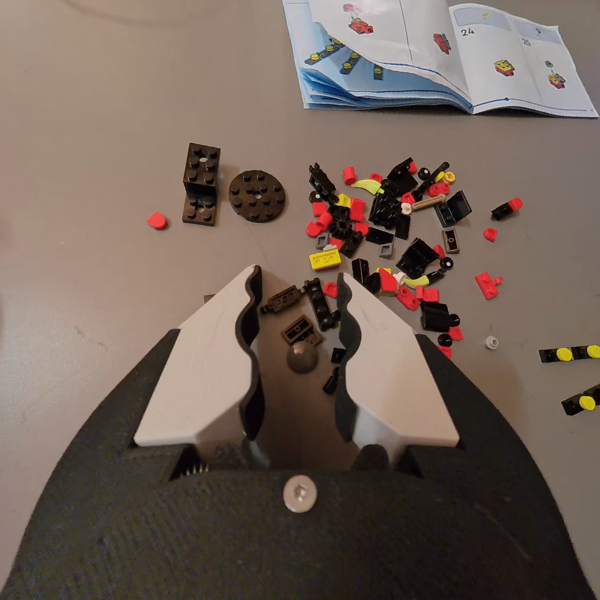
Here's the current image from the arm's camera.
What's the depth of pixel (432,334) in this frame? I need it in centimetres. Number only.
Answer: 16.5
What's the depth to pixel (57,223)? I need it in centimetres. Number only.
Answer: 14.1
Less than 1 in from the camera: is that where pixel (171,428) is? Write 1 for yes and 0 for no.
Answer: 0
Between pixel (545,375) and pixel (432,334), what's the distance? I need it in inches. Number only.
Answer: 3.1
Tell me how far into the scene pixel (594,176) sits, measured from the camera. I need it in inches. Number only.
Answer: 8.9
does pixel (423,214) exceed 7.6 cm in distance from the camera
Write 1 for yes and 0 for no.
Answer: 1
